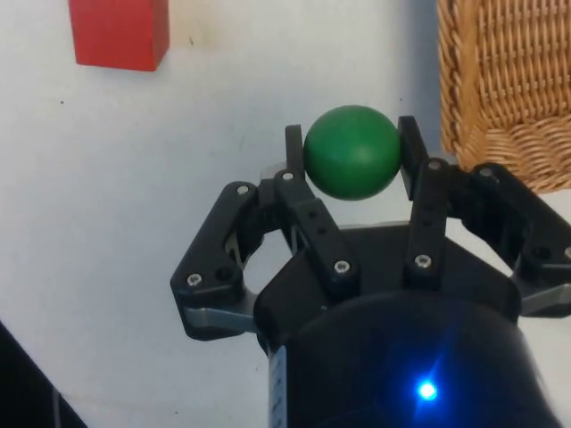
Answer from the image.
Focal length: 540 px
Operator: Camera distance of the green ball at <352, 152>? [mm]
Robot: About 200mm.
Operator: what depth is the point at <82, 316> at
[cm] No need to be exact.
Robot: About 56cm.
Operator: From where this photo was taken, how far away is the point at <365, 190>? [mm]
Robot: About 207mm.
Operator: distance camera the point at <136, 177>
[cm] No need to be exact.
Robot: About 45cm.
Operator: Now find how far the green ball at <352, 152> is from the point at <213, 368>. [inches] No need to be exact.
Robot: About 18in.
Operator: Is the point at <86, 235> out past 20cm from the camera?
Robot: Yes.
